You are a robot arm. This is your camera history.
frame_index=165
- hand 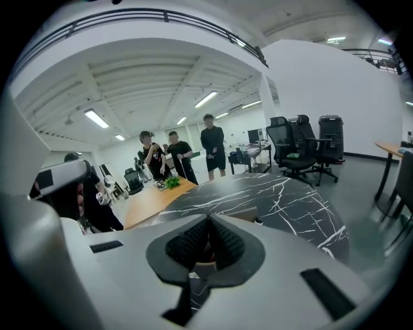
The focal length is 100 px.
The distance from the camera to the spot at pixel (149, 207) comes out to 3.4 feet.
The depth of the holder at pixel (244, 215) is 0.6 feet.
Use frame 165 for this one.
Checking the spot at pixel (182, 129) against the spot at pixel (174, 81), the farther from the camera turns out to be the spot at pixel (182, 129).
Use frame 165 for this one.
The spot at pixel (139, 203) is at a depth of 3.8 feet.
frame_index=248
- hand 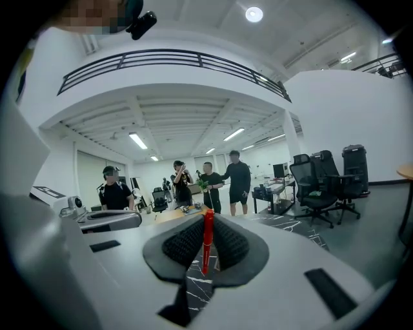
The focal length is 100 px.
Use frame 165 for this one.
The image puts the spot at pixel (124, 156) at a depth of 14.0 feet.
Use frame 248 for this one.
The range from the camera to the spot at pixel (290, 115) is 7.8 feet.
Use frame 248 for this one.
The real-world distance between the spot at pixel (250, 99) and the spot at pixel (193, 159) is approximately 15.2 feet.
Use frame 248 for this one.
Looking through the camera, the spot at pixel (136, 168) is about 16.6 feet away.
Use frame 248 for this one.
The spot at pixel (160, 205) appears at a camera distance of 11.2 feet.
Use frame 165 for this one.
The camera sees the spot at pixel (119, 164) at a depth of 13.7 feet.
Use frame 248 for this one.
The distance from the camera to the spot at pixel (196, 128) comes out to 10.3 feet.
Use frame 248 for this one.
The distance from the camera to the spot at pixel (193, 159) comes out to 19.1 feet.
